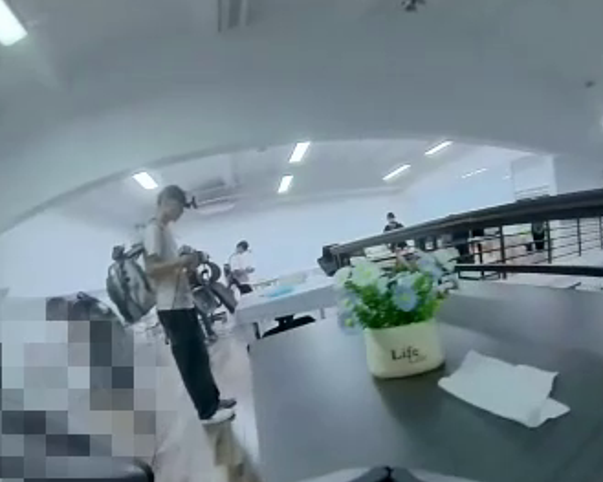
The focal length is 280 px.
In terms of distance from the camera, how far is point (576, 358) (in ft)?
0.572

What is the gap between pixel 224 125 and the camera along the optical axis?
2.490m

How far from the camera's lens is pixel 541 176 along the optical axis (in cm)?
365.8

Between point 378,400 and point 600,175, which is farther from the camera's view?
point 600,175

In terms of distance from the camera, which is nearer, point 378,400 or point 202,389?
point 378,400

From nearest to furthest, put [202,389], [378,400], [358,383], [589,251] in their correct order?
[378,400] < [358,383] < [202,389] < [589,251]

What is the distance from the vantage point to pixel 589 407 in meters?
0.108

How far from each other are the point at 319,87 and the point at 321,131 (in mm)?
396

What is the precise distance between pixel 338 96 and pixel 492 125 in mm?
1888

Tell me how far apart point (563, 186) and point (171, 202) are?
5.233 metres

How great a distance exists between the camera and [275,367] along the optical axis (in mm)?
477

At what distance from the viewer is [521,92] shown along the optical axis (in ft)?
8.891

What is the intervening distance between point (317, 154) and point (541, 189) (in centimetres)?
392.7

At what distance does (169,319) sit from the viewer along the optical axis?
176.0cm

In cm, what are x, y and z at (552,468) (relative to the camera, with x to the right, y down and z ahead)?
(14.5, 13.1, 8.2)

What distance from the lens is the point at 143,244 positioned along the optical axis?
1.761 metres

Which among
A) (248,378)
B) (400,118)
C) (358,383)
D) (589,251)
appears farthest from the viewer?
(589,251)

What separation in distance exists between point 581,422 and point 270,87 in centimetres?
286.0

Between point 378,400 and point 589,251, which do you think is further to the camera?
point 589,251

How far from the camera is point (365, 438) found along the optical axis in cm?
20.3

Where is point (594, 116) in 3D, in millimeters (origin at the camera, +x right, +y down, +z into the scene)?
(4108, -2360, 2810)

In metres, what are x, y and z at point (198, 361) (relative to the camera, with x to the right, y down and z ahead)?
(-0.726, 0.760, 1.793)

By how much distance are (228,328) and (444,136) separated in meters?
4.409
